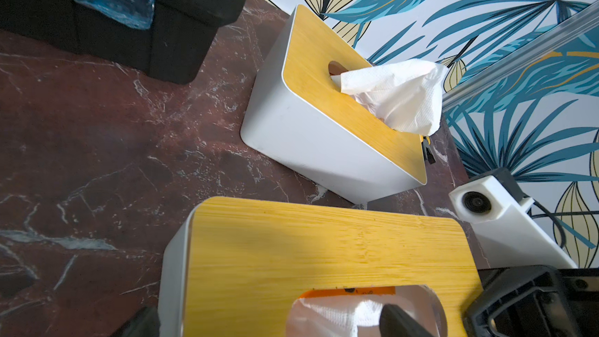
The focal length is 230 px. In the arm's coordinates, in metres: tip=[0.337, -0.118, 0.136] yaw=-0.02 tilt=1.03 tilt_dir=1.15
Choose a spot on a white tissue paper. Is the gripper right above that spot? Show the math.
White tissue paper: at (399, 90)
Spot straight below the gripper: (250, 313)
Error right in the picture ≈ 0.137 m
Error up in the picture ≈ 0.178 m
Picture right, in the arm's axes = (cos(yaw), sin(yaw)) = (cos(-0.02), sin(-0.02)) = (1.000, -0.020)
Picture up, in the arm's axes = (-sin(yaw), cos(yaw)) = (0.020, 1.000)
Move = error right × picture right + error up × picture up = 0.137 × (1.000, -0.020) + 0.178 × (0.020, 1.000) = (0.141, 0.175) m
New position = tip + move = (0.337, -0.118) + (0.141, 0.175) = (0.478, 0.057) m
Distance to move = √(0.141² + 0.175²) = 0.225 m
Lined up (within 0.02 m)? 0.225 ≥ 0.02, so no
